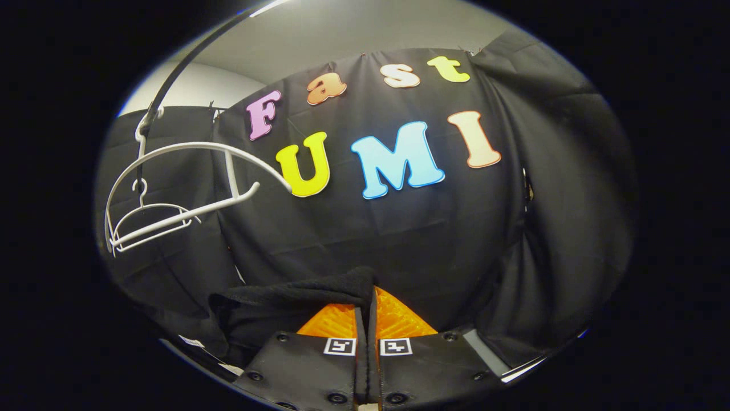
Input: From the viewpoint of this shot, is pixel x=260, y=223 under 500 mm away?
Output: No
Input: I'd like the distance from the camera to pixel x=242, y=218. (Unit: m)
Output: Approximately 0.849 m.
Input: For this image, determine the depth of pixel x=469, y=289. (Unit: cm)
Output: Maybe 71.8 cm.
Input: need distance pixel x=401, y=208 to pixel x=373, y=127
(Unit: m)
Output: approx 0.421 m
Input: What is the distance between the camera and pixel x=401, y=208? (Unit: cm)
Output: About 73.1 cm.
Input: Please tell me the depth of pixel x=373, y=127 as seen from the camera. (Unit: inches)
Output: The depth is 28.6 in.
